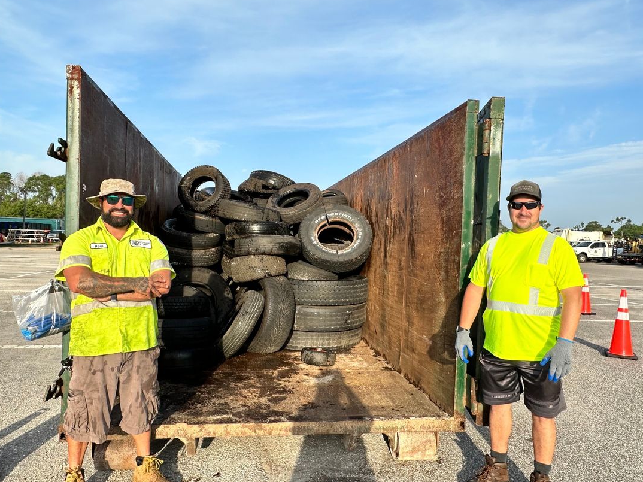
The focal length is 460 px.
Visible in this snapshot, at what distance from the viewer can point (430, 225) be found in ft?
11.5

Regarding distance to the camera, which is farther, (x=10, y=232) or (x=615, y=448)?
(x=10, y=232)

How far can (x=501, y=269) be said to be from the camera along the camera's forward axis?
2868mm

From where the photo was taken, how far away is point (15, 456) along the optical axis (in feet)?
10.8

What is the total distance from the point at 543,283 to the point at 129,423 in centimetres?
265

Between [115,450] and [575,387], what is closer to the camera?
[115,450]

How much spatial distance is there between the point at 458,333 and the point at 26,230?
2209 inches

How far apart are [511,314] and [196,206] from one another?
14.5ft

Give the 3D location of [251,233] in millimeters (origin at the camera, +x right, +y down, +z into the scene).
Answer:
(-793, -81, 5148)

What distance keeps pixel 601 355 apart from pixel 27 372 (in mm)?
7675

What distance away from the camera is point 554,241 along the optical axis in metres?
2.81

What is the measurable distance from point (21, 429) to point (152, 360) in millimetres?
1783

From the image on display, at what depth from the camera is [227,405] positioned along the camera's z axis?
3.15 m

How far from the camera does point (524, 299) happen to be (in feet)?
9.23

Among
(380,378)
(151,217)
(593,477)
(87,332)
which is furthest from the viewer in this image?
(151,217)

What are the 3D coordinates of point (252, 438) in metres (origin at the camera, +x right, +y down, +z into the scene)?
(-0.53, 1.54, 3.55)

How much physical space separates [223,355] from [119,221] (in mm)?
1811

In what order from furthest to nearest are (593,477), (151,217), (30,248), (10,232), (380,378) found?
(10,232)
(30,248)
(151,217)
(380,378)
(593,477)

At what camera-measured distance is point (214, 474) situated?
9.94 feet

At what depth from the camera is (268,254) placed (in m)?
5.00

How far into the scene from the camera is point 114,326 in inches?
108

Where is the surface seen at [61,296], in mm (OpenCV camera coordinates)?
(-1592, 337, 2795)

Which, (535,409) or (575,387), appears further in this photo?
(575,387)
